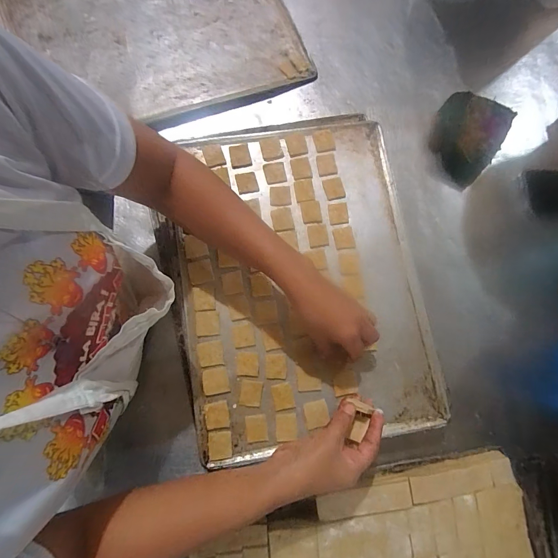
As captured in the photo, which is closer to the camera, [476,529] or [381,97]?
[476,529]

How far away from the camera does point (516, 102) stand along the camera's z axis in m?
0.574

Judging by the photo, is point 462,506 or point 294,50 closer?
point 462,506

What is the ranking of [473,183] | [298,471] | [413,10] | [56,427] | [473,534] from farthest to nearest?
[56,427] > [413,10] > [473,183] > [473,534] > [298,471]

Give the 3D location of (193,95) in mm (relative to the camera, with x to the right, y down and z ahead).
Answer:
(-161, -346, 622)

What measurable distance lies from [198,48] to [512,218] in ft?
1.997

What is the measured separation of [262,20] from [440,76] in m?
0.325

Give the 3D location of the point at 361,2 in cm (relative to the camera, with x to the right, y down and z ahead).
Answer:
(15.1, -50.4, 60.4)

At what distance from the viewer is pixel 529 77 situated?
0.578 meters

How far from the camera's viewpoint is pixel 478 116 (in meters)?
0.538

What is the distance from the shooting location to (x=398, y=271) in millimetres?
473

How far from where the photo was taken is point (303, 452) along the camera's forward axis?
35.5cm

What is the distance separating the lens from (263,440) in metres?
0.423

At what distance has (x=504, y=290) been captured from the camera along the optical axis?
20.64 inches

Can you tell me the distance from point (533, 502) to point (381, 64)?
714mm

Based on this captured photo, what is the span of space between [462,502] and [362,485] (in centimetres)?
12.9

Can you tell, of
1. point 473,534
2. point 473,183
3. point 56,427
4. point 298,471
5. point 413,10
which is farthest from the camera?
point 56,427

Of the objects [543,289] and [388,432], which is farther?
[543,289]

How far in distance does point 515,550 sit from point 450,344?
10.23 inches

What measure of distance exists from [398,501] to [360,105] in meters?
0.602

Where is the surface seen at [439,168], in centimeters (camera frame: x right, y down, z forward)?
(26.1, -17.9, 53.8)

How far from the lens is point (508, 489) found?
430 mm

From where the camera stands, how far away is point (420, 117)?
55.9 cm
